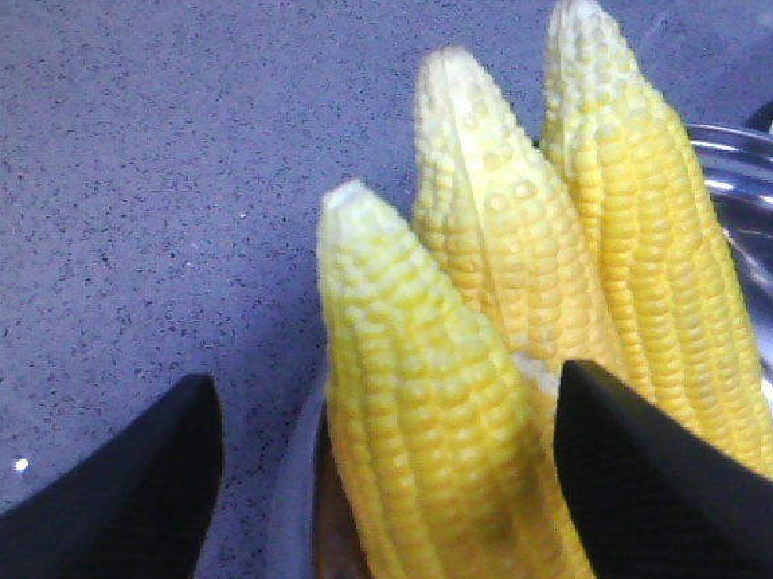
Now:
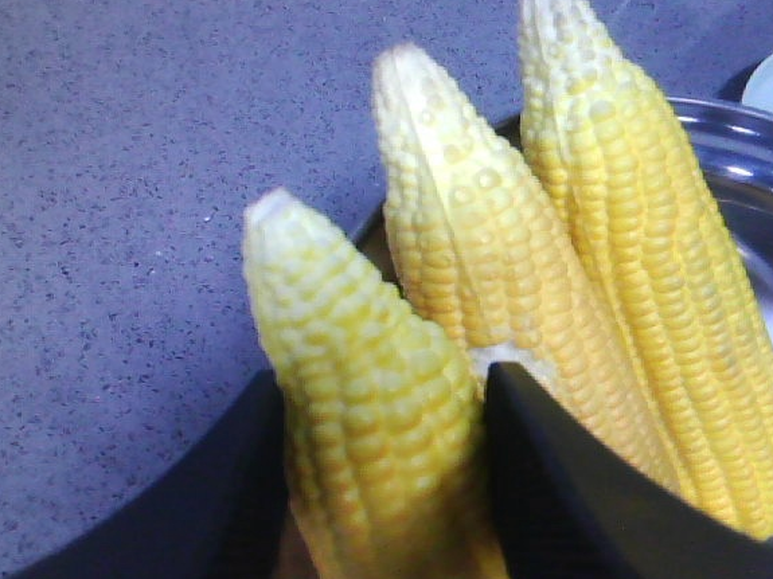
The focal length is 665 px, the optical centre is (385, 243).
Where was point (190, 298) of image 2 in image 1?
[222, 291]
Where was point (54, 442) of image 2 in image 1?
[85, 421]
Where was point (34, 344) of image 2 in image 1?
[71, 326]
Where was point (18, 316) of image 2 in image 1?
[57, 298]
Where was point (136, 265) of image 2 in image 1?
[173, 256]
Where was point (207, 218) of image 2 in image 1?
[243, 215]
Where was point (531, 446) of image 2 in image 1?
on the gripper
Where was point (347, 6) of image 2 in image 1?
[387, 17]
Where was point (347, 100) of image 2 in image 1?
[383, 108]
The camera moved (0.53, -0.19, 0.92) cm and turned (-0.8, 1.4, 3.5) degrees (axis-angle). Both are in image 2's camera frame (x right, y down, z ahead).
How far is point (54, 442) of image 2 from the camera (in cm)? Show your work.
In image 1: (85, 421)
Lens distortion: small
Corrected for the turn = (85, 421) rotated by (0.8, -1.4, -3.5) degrees = (78, 432)
Parallax in x = 78 - 54 = 24 px
Pixels from centre = 78 - 385 = -307 px
Depth = (focal length · move right - pixels from centre · move ahead) / parallax = (665 · 0.53 - (-307) · 0.92) / 24 = (352.45 - (-282.44)) / 24 = 634.89 / 24 = 26.5 cm
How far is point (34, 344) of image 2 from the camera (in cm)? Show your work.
In image 1: (71, 326)
Lens distortion: small
Corrected for the turn = (71, 326) rotated by (0.8, -1.4, -3.5) degrees = (57, 337)
Parallax in x = 57 - 34 = 23 px
Pixels from centre = 57 - 385 = -328 px
Depth = (focal length · move right - pixels from centre · move ahead) / parallax = (665 · 0.53 - (-328) · 0.92) / 23 = (352.45 - (-301.76)) / 23 = 654.21 / 23 = 28.4 cm
